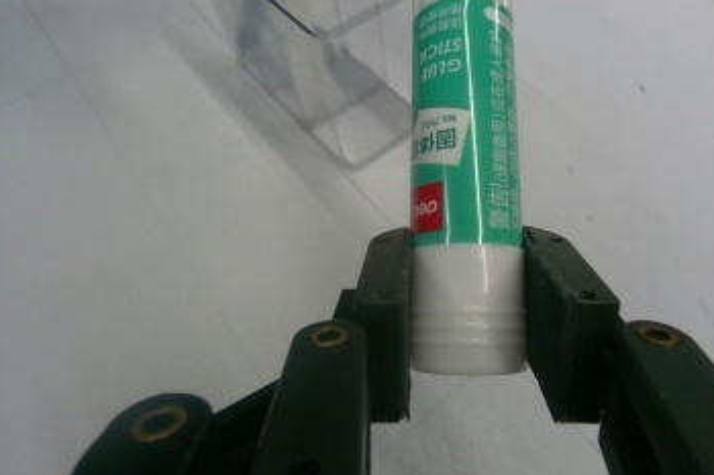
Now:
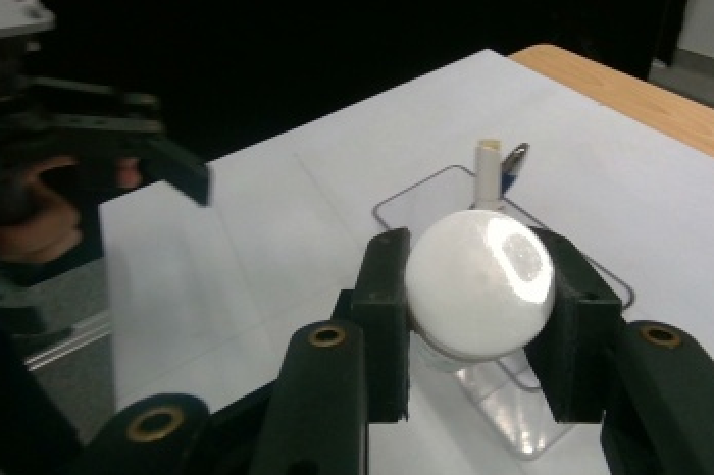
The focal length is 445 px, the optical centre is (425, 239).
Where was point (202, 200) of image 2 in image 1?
moved
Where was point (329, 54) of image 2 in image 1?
out of view
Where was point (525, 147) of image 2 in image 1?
out of view
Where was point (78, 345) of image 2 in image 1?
out of view
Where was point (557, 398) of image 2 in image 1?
on the gripper
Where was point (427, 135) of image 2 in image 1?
out of view
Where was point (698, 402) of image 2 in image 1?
on the gripper
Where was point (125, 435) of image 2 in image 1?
on the gripper
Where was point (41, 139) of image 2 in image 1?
out of view
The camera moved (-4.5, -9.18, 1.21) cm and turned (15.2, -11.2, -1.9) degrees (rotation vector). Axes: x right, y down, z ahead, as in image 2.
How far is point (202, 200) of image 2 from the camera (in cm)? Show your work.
Same point in image 1: it moved, so can't triangulate
Estimated depth ≈ 24.6 cm
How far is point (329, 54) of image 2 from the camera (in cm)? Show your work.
Same point in image 1: out of view, so can't triangulate
Estimated depth ≈ 86.8 cm
